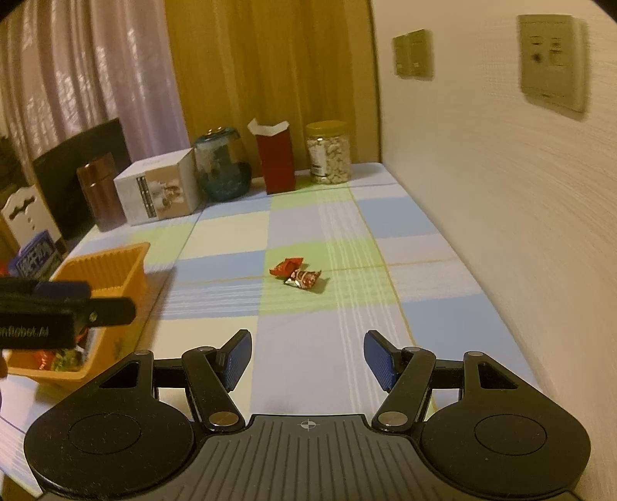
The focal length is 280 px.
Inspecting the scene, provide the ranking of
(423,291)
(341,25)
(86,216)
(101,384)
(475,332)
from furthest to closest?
1. (86,216)
2. (341,25)
3. (423,291)
4. (475,332)
5. (101,384)

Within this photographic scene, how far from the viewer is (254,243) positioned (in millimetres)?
497

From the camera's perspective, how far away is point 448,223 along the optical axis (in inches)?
16.84

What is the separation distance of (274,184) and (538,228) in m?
0.54

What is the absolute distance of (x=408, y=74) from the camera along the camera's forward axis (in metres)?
0.43

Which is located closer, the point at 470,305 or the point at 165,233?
the point at 470,305

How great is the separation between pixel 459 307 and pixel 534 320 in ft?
0.34

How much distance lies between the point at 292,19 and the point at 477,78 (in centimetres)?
51.1

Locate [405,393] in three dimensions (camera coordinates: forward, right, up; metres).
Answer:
(0.067, 0.026, -0.033)

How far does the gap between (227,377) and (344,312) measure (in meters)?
0.26

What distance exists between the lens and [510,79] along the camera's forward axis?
19.2 centimetres

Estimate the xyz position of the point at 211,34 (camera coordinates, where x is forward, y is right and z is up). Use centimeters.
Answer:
(50.9, -23.6, 57.2)

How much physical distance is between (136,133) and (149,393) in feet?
6.09

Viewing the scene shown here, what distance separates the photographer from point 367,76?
60.7 cm

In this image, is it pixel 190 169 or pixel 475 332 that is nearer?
pixel 475 332

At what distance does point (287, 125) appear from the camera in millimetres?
601

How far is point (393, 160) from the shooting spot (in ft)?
2.15

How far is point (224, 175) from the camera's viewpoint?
61.5 centimetres

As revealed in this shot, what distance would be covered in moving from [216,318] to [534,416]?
0.36m

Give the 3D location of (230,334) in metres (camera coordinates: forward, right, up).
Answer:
(0.337, -0.094, -0.083)

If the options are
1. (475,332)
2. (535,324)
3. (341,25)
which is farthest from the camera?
(341,25)

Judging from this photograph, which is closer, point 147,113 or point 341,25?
point 341,25

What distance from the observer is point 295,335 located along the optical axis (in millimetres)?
326
